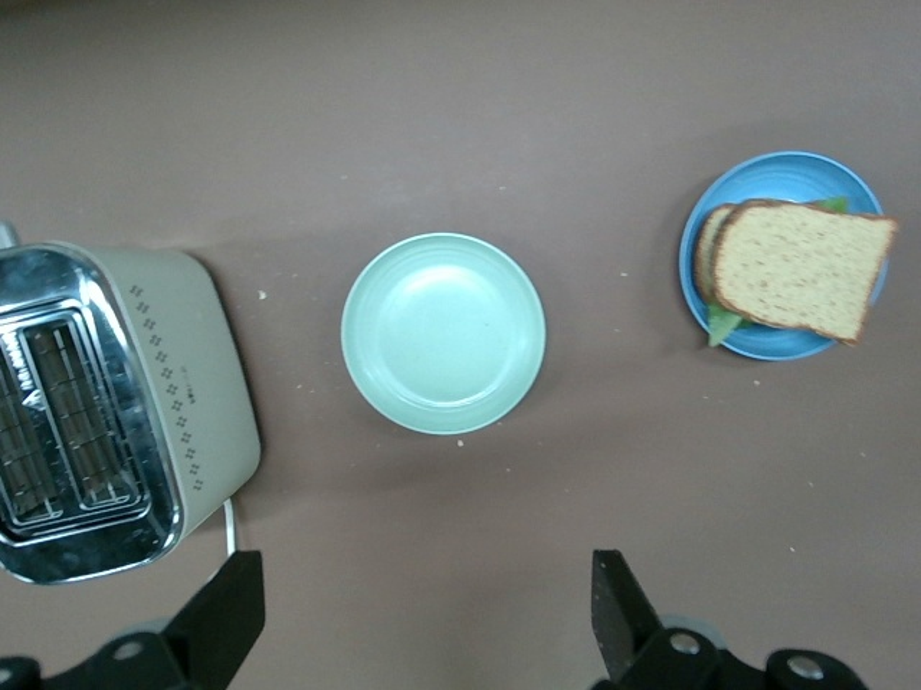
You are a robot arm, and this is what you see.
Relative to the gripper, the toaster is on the left.
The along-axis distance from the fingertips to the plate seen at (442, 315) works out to 15.9 inches.
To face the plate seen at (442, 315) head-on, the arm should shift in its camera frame up.
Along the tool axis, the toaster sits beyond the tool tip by 9.3 inches.
